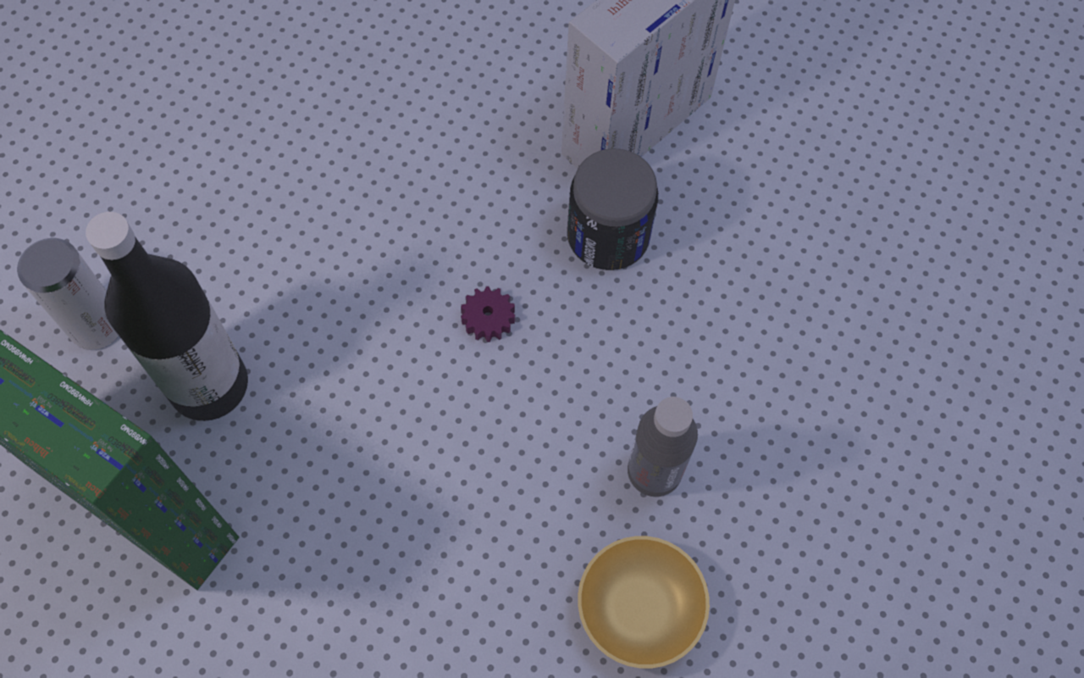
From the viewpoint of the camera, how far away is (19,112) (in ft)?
4.112

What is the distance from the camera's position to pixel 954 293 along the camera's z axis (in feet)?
3.895

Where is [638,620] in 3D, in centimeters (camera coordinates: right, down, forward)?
(8.4, 24.6, 105.2)

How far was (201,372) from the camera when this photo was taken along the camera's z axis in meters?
1.031

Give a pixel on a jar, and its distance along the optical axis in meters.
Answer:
[611, 209], 1.101 meters

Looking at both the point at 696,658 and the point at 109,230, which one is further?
the point at 696,658

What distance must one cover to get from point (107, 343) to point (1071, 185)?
975mm

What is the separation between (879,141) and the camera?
49.44 inches

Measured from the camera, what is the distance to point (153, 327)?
3.092 ft

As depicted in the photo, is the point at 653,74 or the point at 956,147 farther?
the point at 956,147

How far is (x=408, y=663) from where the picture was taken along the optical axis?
1038 mm

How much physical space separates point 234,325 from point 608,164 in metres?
0.391

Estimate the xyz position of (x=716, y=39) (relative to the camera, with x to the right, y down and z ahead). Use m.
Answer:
(0.169, -0.290, 1.166)

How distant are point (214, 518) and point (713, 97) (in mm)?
666

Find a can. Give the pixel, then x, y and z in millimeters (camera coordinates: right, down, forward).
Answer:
[67, 291], at (-410, -41, 1040)

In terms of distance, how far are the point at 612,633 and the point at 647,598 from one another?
0.044 meters

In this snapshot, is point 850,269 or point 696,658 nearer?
point 696,658

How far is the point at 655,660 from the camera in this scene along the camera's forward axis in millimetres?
1022

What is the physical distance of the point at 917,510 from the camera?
43.28 inches
